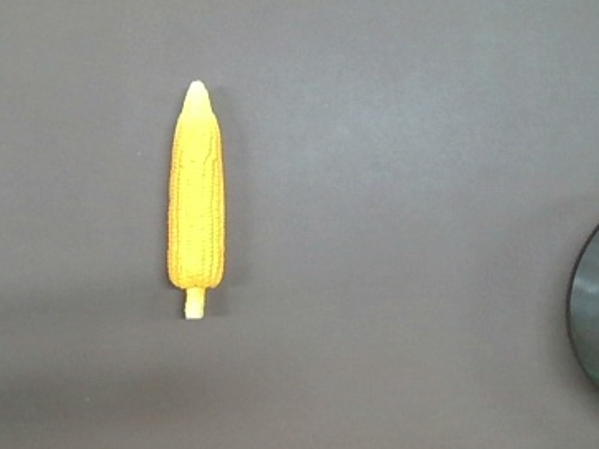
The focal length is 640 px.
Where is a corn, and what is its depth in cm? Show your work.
Position in the image: (194, 211)
Edges: (196, 82), (196, 318)
Size in pixels = 318 - 82 = 236 px
Real size ≈ 21.0 cm
Distance = focal length × real size / size in pixels = 640 × 21.0 / 236 = 56.9 cm
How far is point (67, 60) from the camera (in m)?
0.58
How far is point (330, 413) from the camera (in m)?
0.62
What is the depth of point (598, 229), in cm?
59.4
